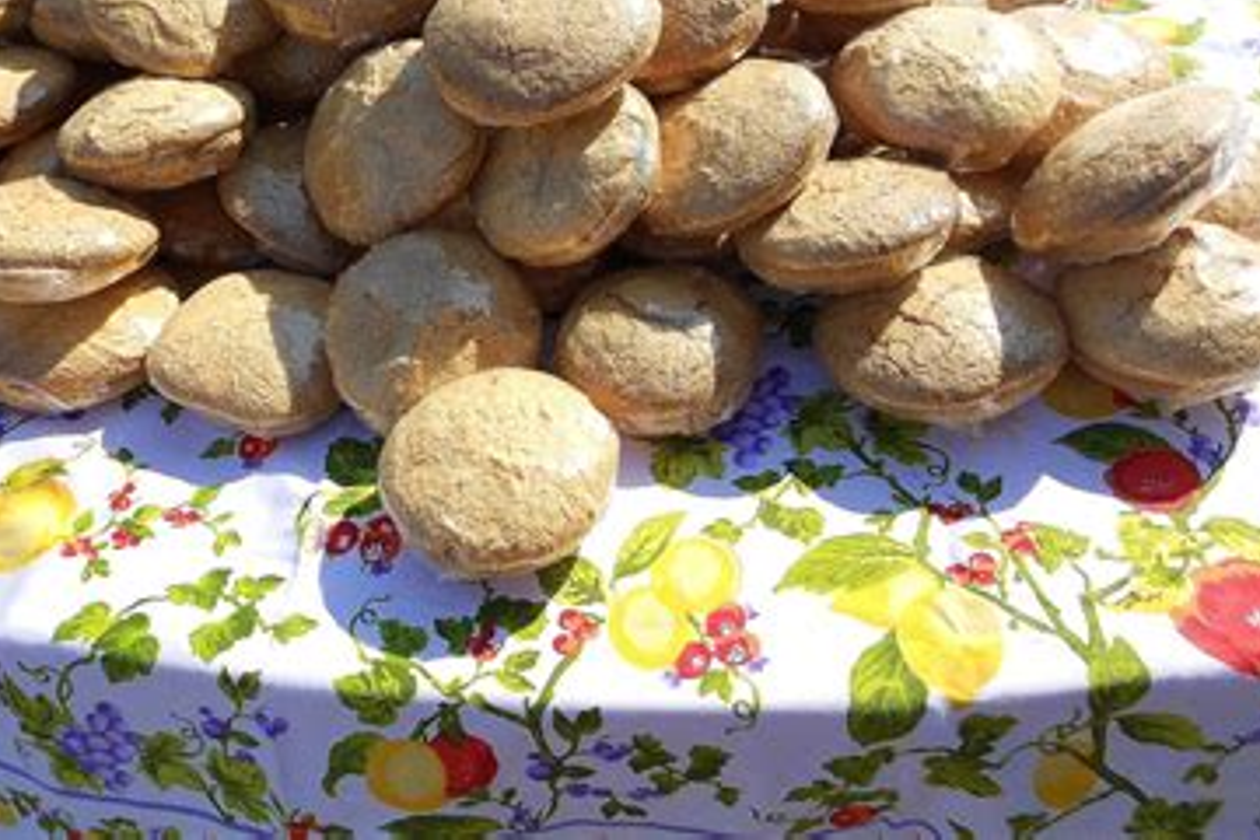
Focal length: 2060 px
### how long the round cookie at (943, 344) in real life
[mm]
I make the round cookie at (943, 344) about 135 mm.

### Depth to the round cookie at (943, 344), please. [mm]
Approximately 1113 mm.

